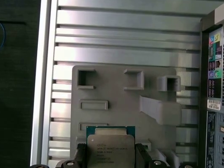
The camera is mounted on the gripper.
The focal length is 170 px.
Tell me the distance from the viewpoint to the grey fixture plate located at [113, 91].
34.5 centimetres or so.
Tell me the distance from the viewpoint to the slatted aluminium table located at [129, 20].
35.4 centimetres or so.
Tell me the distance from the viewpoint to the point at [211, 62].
33.7 centimetres or so.
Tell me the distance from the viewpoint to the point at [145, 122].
34.8 centimetres or so.
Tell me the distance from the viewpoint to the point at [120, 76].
34.6 centimetres or so.
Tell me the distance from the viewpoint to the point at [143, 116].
34.8 centimetres or so.
